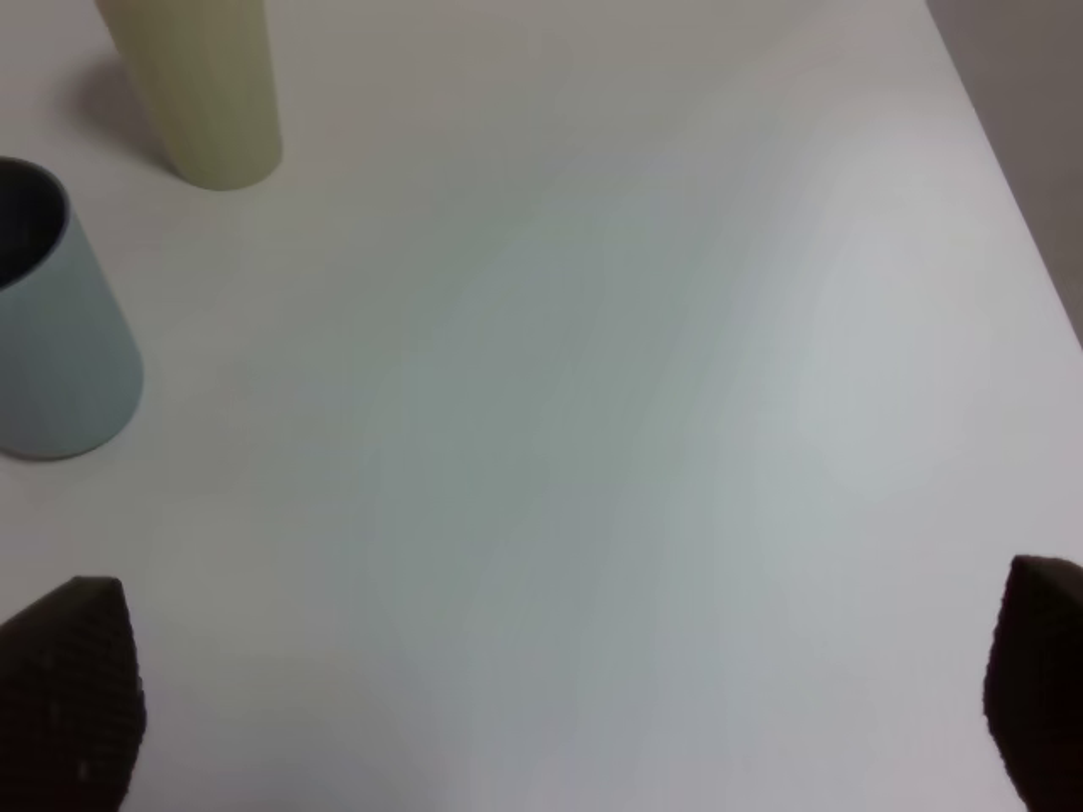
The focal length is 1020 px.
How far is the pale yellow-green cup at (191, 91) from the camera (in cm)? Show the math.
Actual span ≈ 4.9 cm
Edge pixels: (143, 97), (274, 81)
Apparent span = √((274 − 143)² + (97 − 81)²) = 132 px
Distance from the camera = focal length × actual span / apparent span = 1020 × 4.9 / 132 = 37.9 cm
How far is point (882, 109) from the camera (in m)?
0.503
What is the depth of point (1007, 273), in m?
0.442
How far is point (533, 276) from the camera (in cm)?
42.1
